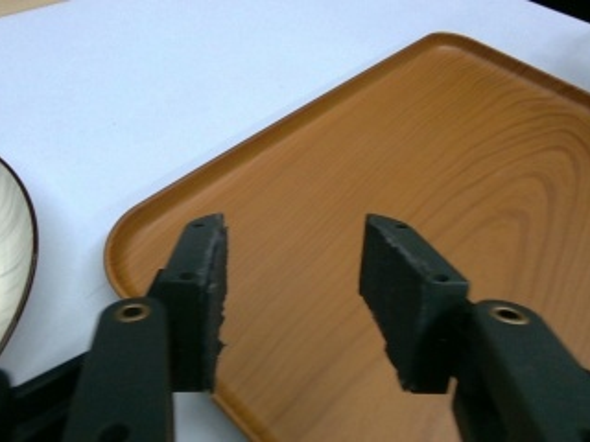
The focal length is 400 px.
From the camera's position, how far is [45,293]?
170 mm

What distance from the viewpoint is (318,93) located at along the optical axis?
1.022ft

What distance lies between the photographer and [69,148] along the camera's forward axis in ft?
0.751

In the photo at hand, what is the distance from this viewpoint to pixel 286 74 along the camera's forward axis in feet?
1.052

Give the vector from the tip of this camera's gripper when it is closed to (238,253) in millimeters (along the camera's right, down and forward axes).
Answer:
(-28, 9, 86)

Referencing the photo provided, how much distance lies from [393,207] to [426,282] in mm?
170

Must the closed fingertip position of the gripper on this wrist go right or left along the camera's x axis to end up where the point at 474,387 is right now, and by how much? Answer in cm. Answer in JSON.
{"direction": "right", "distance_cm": 3.1}

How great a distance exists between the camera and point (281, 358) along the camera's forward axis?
17.0 cm

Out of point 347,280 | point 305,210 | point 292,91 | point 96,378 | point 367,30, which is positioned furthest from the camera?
point 367,30

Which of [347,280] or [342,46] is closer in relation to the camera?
[347,280]

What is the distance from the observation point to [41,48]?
0.286 m

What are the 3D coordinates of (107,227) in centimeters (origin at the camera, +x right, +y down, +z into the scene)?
(-9.7, 0.3, 19.8)

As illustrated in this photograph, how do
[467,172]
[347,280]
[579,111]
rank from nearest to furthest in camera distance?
[347,280] → [467,172] → [579,111]

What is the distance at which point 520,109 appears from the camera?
0.338 m

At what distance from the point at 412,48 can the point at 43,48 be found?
0.993 ft

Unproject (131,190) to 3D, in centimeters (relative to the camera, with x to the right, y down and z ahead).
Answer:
(-9.2, -1.7, 21.7)

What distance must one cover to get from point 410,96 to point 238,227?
194 mm

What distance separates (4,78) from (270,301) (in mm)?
244

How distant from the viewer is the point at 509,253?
23.3 cm

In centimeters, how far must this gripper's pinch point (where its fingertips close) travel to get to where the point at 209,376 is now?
4.7

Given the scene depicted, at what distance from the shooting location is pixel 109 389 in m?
0.051

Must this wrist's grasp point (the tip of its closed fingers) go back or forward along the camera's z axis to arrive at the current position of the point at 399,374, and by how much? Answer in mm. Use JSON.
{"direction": "back", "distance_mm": 31}

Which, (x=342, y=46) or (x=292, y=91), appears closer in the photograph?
(x=292, y=91)

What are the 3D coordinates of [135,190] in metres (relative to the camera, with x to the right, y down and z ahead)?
(-0.090, -0.017, 0.217)

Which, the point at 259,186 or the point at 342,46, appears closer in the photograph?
the point at 259,186

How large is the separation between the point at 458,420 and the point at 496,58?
0.386 meters

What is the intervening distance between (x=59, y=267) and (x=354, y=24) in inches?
14.02
